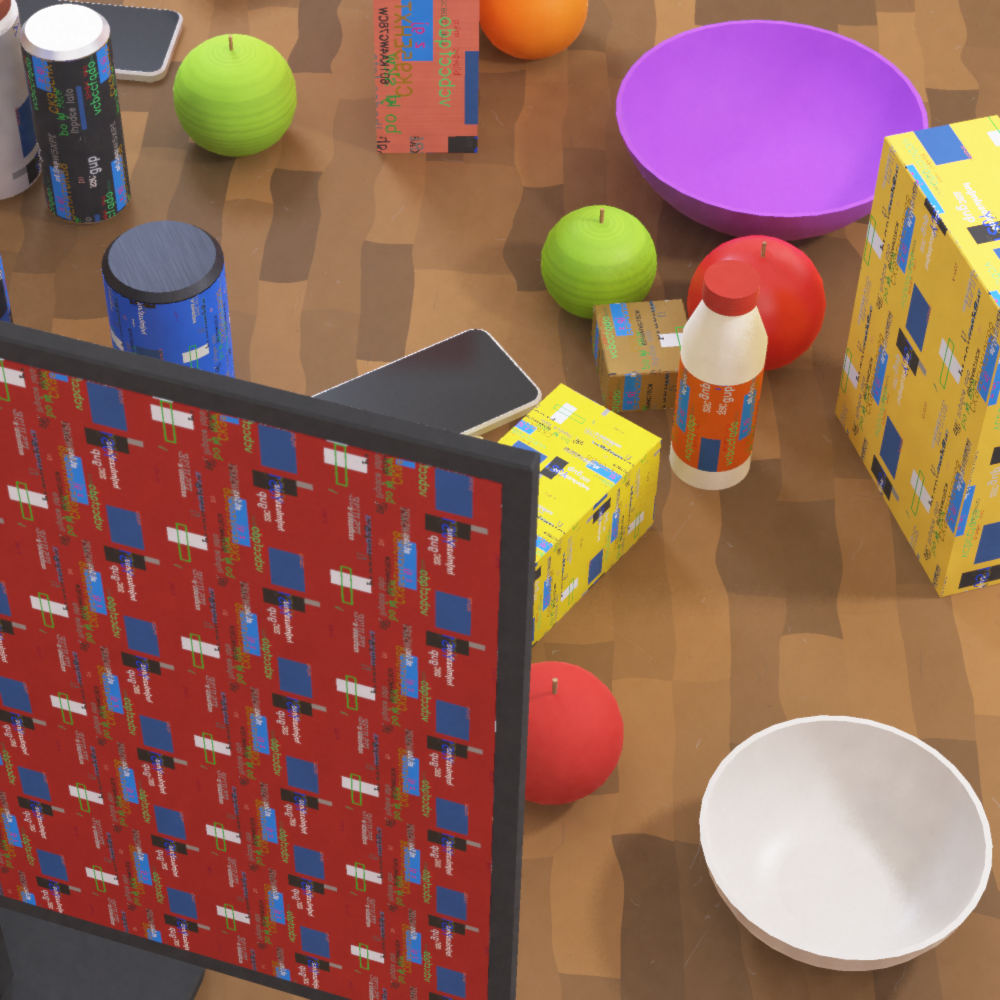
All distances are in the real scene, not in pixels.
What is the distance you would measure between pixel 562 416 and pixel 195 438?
563 mm

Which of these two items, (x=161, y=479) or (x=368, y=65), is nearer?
(x=161, y=479)

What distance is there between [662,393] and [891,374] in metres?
0.145

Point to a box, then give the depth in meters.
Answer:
(638, 353), 1.349 meters

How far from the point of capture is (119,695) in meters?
0.827

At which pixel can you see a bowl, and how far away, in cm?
(844, 842), 115.8 cm

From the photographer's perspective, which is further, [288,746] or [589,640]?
[589,640]

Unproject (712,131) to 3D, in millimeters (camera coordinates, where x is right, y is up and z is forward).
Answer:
(139, 240, 1522)

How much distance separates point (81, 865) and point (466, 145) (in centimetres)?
71.1

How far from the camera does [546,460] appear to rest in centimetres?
123.6

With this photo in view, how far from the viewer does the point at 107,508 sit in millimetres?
750

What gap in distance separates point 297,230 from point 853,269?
1.139 feet

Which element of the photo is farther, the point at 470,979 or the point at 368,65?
the point at 368,65

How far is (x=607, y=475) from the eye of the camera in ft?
4.035

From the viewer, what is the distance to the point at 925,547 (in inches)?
50.17

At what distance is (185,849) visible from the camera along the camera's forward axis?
2.917ft

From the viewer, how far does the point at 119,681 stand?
820 millimetres

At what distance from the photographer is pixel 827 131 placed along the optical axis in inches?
59.74

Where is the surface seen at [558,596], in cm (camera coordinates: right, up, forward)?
(3.1, -5.1, 123.7)
